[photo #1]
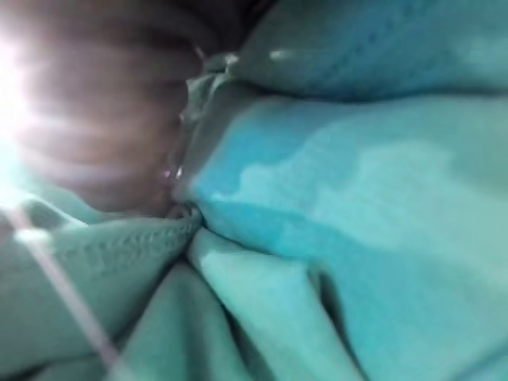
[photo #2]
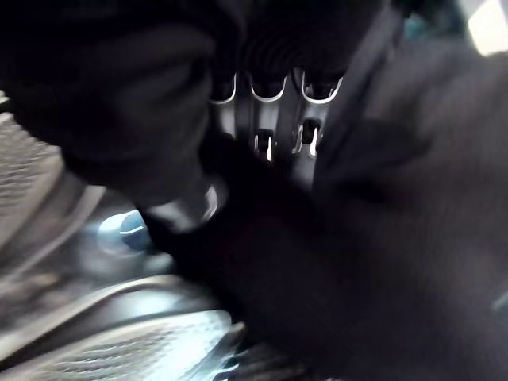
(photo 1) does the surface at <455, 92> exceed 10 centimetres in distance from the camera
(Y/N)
N
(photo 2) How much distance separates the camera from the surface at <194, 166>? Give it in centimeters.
7.7
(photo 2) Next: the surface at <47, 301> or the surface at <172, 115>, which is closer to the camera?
surface at <172, 115>
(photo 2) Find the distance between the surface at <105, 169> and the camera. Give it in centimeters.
6.4
